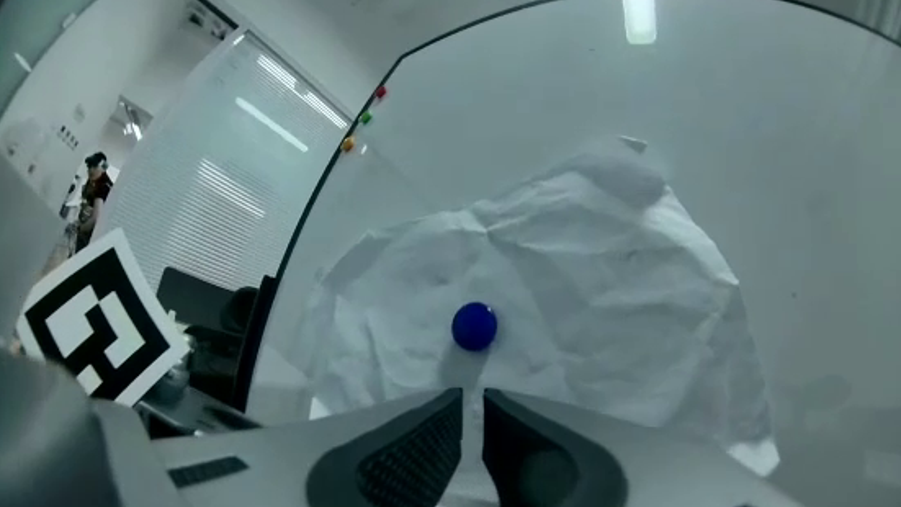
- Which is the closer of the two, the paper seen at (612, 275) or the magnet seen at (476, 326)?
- The paper.
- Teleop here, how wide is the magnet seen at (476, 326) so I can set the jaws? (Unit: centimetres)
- 2.7 cm.
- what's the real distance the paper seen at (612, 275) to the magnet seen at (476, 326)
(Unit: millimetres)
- 82 mm.
